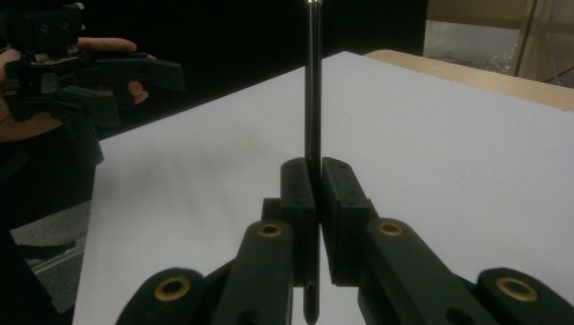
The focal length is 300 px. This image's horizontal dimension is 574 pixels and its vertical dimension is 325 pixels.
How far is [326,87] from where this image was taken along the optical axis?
1.596 feet

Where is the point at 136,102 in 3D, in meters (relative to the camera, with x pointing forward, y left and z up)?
(0.307, 0.158, 0.063)

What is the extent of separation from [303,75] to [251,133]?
0.200 m

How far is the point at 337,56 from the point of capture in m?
0.598

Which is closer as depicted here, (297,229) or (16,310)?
(297,229)

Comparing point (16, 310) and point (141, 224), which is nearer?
point (141, 224)

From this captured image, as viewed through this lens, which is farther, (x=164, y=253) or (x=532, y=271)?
(x=164, y=253)

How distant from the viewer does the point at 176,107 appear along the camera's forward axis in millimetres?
875

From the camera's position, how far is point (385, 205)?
0.816 ft

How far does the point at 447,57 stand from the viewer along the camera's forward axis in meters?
2.048

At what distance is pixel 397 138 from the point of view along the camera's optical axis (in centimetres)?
33.0

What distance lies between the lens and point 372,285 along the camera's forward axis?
6.7 centimetres

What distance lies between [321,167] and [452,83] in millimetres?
395

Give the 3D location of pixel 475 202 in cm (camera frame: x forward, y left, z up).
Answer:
(23.1, -14.9, -3.1)

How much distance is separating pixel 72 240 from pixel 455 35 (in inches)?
112.09

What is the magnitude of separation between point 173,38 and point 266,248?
34.95 inches

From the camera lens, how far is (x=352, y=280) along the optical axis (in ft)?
0.251

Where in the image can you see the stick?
[313, 95]
